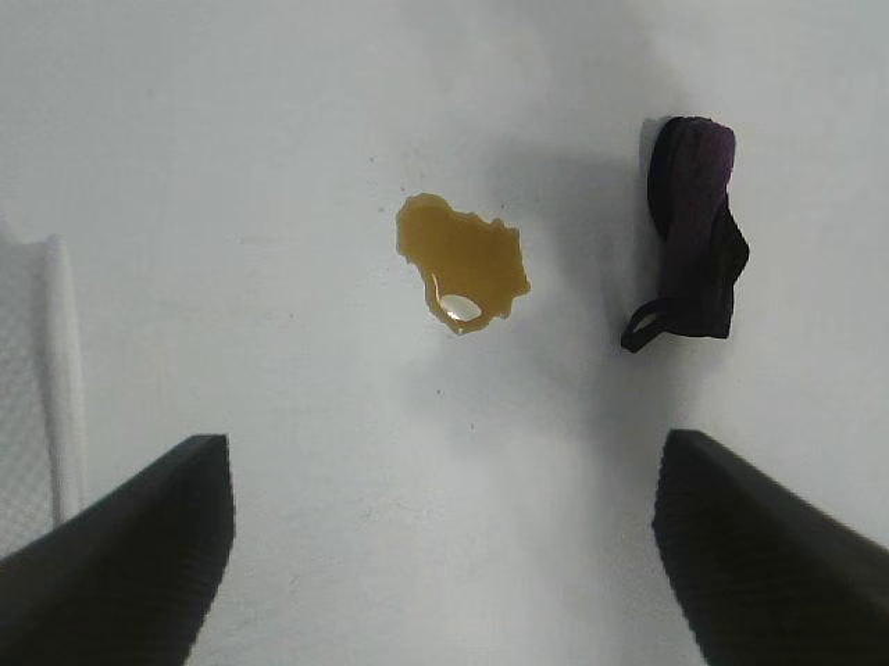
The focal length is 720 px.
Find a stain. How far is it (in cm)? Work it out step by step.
Pixel: (467, 257)
Endpoints: (433, 195), (500, 317)
Apparent size = sqrt((500 - 433)^2 + (317 - 195)^2) = 139 px
Real size: about 6.5 cm
Distance = focal length * real size / apparent size = 720 * 6.5 / 139 = 33.7 cm
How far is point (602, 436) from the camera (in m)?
0.371
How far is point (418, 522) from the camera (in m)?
0.319
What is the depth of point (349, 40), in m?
0.288
